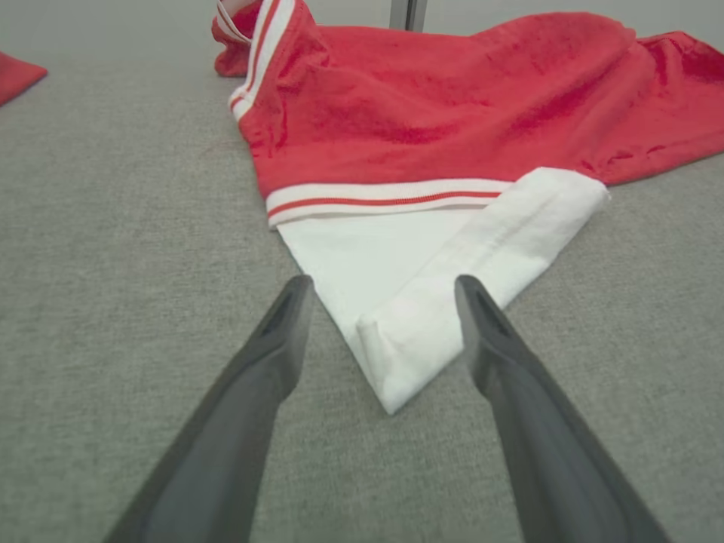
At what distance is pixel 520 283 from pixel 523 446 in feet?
0.328

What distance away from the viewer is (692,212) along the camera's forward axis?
18.8 cm

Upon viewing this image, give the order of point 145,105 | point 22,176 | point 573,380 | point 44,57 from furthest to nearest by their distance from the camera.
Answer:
point 44,57
point 145,105
point 22,176
point 573,380

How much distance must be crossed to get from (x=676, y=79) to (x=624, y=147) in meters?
0.151

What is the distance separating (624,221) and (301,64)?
19.1cm

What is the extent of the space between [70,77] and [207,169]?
0.176 meters

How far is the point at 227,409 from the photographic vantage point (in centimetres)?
6.8

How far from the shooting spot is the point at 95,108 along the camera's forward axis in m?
0.234

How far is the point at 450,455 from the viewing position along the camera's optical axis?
0.116 metres

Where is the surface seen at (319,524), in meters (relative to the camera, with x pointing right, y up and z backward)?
(-0.012, -0.071, -0.105)

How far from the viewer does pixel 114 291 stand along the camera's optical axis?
0.478ft

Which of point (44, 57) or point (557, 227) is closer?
point (557, 227)

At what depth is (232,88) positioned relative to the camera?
0.258 metres

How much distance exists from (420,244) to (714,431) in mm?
131

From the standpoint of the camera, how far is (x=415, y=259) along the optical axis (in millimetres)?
152

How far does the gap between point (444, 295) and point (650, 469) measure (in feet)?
0.299

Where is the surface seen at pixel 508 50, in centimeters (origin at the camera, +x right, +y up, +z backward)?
(9.8, 14.9, -23.2)

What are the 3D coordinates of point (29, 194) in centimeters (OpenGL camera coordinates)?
(-15.4, 3.6, -17.8)

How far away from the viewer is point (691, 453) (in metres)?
0.117

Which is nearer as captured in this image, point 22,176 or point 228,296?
point 228,296

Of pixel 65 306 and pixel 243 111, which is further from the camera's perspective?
pixel 243 111

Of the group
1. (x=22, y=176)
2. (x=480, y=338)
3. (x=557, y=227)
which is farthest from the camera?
(x=22, y=176)

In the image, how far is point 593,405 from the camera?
12.6cm
